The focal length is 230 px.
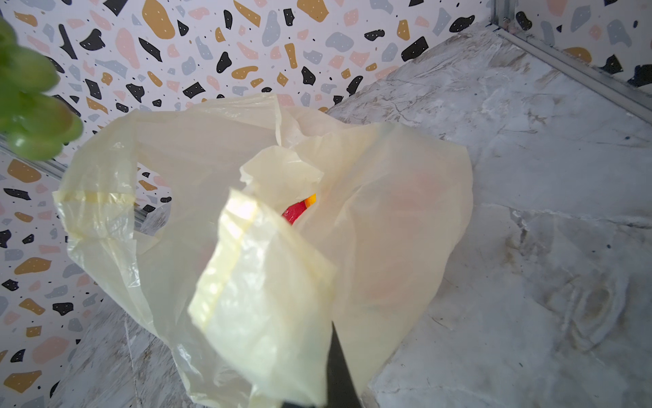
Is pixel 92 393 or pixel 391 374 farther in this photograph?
pixel 92 393

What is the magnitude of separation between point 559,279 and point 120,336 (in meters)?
0.772

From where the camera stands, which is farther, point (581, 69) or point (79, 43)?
point (79, 43)

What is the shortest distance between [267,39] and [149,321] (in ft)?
1.741

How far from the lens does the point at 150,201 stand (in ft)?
2.752

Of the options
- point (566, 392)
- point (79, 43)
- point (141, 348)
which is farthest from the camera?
point (79, 43)

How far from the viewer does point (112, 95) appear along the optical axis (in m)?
0.574

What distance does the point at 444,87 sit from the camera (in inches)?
16.45

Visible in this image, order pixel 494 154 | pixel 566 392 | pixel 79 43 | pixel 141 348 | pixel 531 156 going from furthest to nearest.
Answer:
1. pixel 79 43
2. pixel 141 348
3. pixel 494 154
4. pixel 531 156
5. pixel 566 392

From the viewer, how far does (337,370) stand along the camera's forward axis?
6.2 cm

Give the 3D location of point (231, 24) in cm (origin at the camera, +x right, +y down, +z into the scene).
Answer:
(-19.0, -35.1, 48.1)

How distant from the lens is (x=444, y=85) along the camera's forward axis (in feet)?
1.375

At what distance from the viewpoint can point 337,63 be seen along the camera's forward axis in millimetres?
536

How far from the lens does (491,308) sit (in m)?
0.220

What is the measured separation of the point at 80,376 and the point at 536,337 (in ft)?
2.723

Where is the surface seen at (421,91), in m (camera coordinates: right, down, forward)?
(0.194, -0.200, 0.441)

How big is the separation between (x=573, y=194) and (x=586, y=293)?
96 mm

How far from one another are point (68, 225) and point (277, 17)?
49.4cm

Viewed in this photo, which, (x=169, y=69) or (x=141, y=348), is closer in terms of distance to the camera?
(x=141, y=348)

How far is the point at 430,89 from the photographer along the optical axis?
434mm

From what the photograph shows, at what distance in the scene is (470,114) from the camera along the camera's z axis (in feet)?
1.169

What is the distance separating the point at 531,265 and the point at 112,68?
0.836 meters

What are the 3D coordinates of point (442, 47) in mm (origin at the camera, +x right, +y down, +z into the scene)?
(258, -306, 483)
